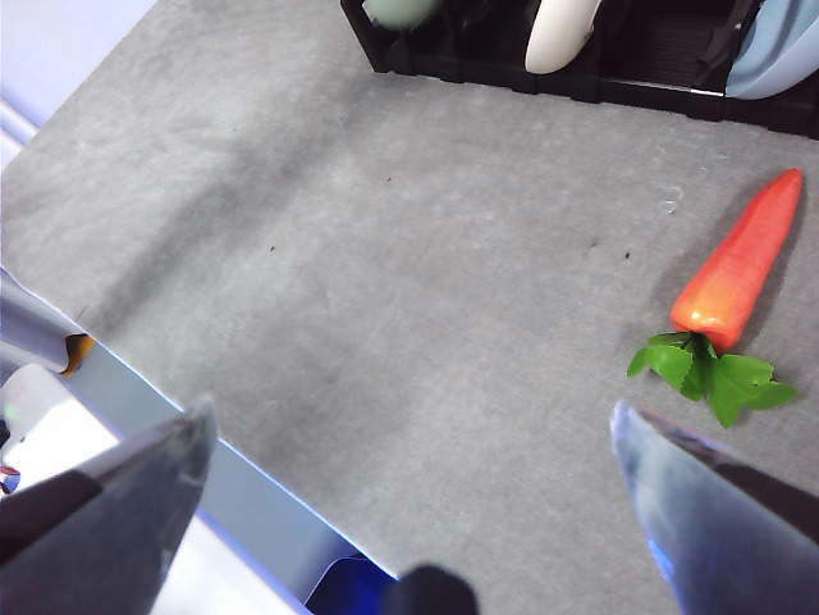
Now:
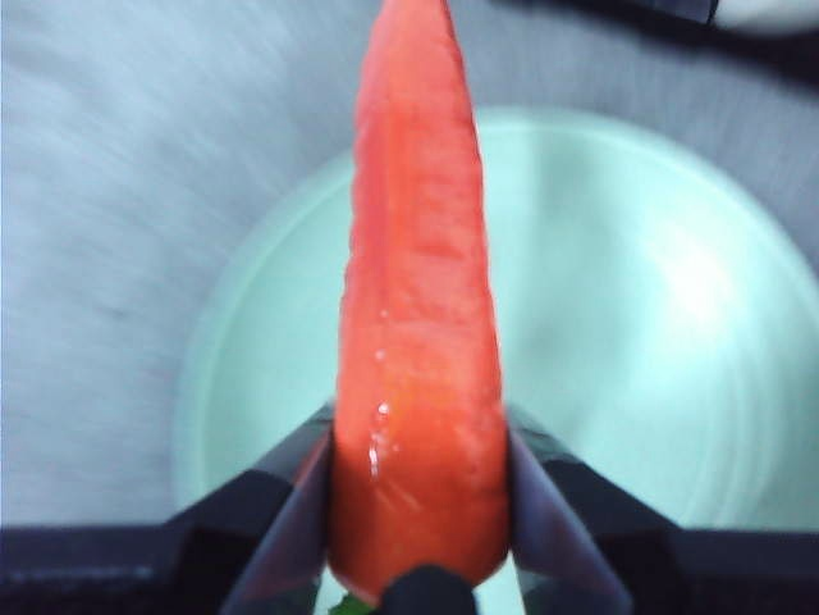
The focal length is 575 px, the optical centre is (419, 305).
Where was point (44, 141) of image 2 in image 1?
[227, 180]
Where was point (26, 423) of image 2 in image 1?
[235, 301]
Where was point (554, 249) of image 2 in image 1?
[483, 185]
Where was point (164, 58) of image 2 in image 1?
[288, 133]
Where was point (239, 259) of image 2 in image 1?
[336, 215]
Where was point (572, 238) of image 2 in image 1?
[491, 180]
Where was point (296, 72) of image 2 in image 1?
[358, 130]
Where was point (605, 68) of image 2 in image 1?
[507, 107]
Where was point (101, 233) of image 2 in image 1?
[264, 216]
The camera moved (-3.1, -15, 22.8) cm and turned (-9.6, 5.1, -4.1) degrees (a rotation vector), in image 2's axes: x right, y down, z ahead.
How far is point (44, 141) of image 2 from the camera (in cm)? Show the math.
Match in image 1: (227, 180)
Lens distortion: small
Corrected for the turn = (227, 180) rotated by (9.6, -5.1, 4.1) degrees = (169, 51)
Shift in x = 169 - 44 = 125 px
Pixels from centre = 169 - 419 = -250 px
Depth = (focal length * move right - pixels from centre * move ahead) / shift = (575 * (-3.1) - (-250) * 22.8) / 125 = (-1782.5 - (-5700)) / 125 = 3917.5 / 125 = 31.3 cm
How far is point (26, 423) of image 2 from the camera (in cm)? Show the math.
Match in image 1: (235, 301)
Lens distortion: small
Corrected for the turn = (235, 301) rotated by (9.6, -5.1, 4.1) degrees = (177, 186)
Shift in y = 186 - 423 = -237 px
Pixels from centre = 186 - 305 = -119 px
Depth = (focal length * move down - pixels from centre * move ahead) / shift = (575 * (-15) - (-119) * 22.8) / (-237) = (-8625 - (-2713.2)) / (-237) = -5911.8 / (-237) = 24.9 cm
